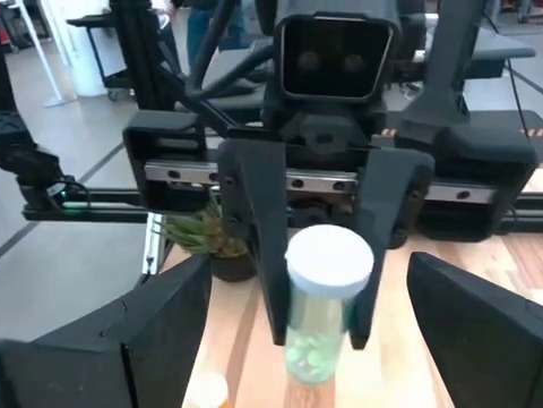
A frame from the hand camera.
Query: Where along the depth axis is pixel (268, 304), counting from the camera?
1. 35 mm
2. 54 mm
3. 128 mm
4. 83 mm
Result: 3
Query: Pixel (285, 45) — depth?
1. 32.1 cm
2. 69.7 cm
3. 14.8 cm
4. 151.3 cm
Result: 3
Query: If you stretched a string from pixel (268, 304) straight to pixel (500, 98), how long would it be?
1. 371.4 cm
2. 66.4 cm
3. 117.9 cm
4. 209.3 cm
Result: 1
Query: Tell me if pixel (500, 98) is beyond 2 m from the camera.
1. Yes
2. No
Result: 1
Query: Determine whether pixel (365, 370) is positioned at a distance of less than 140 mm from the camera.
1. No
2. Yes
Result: 1
